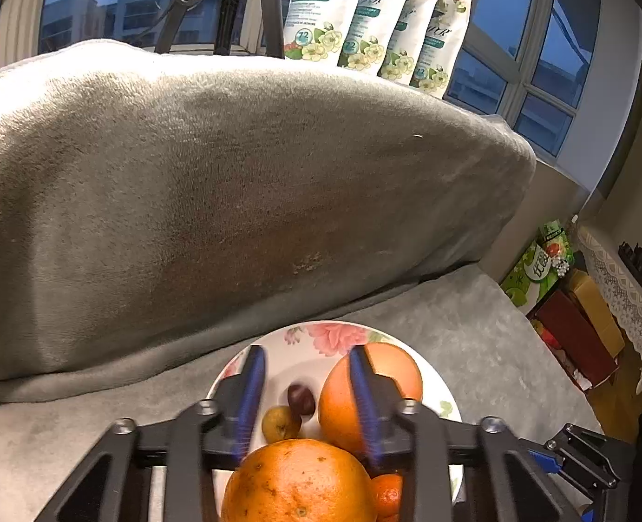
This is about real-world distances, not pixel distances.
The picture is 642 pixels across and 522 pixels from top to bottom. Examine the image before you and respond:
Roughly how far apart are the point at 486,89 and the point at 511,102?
271 millimetres

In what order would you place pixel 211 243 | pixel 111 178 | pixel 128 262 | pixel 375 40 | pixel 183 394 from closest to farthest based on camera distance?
pixel 111 178 < pixel 128 262 < pixel 211 243 < pixel 183 394 < pixel 375 40

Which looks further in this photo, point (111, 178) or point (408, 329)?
point (408, 329)

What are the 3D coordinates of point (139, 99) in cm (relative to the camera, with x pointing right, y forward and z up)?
(-6.7, 7.9, 6.3)

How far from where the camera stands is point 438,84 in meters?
0.34

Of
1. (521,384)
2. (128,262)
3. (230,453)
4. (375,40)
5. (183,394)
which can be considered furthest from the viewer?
(375,40)

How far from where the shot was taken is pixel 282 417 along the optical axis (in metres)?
0.15

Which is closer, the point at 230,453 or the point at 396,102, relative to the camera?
the point at 230,453

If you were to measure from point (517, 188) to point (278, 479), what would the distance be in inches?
15.02

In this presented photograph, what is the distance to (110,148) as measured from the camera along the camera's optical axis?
3.24 inches

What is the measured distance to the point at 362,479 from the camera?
99 mm

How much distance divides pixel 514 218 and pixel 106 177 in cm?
52.0

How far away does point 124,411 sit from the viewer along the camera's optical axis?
143 millimetres

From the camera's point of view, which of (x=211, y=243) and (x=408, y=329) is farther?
(x=408, y=329)

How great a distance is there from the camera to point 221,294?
0.569 feet

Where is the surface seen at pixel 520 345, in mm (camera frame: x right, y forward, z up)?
(244, 273, -97)

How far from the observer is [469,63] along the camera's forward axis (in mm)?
1047

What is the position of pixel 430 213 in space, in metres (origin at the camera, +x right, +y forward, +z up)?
(0.096, 0.234, 0.042)

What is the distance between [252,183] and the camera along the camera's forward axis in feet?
0.42

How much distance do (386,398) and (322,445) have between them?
5.3 cm

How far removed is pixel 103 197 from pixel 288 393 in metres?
0.16

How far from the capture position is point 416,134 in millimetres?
165

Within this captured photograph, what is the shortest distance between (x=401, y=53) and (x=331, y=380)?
39.1 centimetres
